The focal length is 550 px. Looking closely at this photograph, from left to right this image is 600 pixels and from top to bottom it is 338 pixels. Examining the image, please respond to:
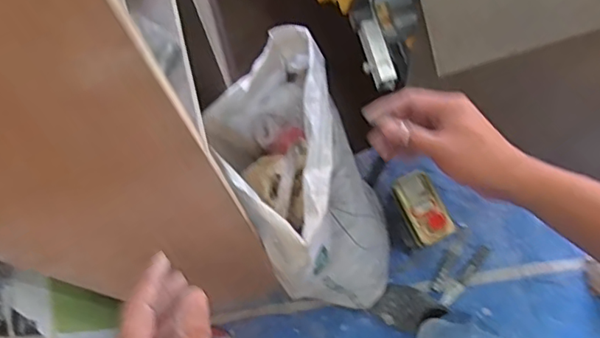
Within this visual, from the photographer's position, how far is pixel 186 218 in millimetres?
842

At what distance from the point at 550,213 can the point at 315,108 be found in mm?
511

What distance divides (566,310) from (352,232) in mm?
669

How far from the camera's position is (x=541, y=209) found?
19.39 inches

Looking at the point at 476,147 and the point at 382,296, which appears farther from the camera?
the point at 382,296

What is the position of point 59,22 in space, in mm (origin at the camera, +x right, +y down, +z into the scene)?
(-160, -98, 367)

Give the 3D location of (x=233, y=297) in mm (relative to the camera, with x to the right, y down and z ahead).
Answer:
(-174, 336, 1436)

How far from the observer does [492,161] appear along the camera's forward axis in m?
0.50

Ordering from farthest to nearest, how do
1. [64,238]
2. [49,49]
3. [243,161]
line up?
1. [243,161]
2. [64,238]
3. [49,49]

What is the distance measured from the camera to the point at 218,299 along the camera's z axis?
1.42 m

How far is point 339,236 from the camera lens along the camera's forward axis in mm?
1165

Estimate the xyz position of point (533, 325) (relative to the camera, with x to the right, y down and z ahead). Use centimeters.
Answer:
(60.8, 40.6, 143.2)

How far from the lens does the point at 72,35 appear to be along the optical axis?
380 mm

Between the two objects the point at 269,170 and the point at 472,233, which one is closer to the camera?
the point at 269,170

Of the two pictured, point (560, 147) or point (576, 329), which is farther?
point (576, 329)

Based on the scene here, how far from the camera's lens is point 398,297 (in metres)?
1.44

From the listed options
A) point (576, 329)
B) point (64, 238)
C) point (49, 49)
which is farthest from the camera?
point (576, 329)

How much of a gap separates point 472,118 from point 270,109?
0.68 metres

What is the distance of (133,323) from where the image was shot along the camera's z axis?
14.78 inches

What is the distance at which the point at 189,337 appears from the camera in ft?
1.26

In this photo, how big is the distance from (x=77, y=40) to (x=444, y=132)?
325 mm

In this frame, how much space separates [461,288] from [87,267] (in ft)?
3.20

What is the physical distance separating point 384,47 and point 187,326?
495 millimetres
